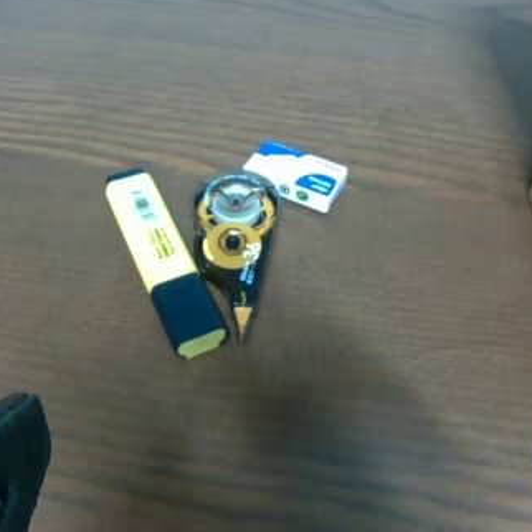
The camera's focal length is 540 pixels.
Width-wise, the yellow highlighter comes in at 2.4 cm.
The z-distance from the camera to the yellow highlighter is 23.5 cm.
